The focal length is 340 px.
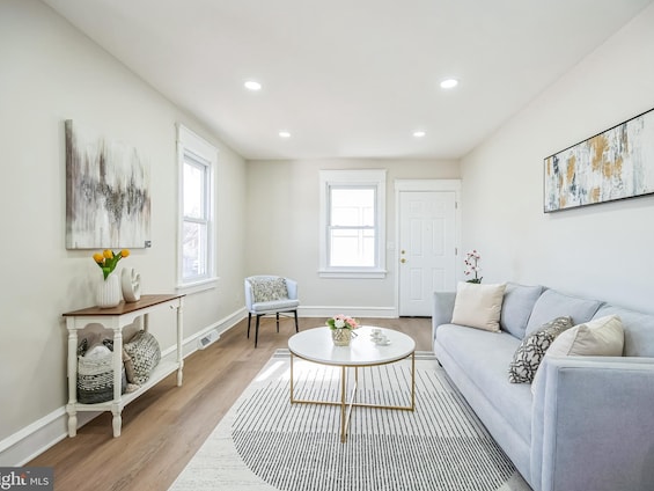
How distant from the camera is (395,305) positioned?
17.3 ft

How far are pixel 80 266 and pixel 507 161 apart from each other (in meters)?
3.96

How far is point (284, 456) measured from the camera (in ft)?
6.15

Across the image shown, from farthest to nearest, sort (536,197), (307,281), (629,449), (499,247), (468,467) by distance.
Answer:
(307,281) → (499,247) → (536,197) → (468,467) → (629,449)

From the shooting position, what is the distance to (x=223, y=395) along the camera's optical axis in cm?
268

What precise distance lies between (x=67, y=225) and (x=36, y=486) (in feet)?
4.47

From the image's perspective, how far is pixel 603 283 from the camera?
2.17 m

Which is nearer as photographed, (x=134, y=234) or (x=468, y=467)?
(x=468, y=467)

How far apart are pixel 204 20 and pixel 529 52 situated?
2.15m

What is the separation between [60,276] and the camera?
6.94 ft

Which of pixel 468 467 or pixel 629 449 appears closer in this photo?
pixel 629 449

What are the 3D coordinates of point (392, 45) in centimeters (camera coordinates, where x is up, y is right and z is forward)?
(134, 45, 227)

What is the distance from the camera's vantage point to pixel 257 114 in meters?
3.52

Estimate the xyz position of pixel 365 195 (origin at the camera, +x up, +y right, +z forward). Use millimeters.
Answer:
(805, 621, 5414)

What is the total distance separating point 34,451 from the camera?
6.29ft

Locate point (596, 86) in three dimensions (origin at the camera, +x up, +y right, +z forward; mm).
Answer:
(1080, 1833, 2216)

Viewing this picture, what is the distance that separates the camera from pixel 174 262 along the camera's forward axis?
338 cm

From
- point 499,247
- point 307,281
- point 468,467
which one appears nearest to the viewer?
point 468,467

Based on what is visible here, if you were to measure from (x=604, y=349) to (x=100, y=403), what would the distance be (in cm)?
274

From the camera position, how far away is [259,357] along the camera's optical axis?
140 inches

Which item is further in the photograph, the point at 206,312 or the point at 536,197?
the point at 206,312

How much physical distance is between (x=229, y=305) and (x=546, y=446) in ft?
13.6

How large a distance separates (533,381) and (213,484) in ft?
5.45
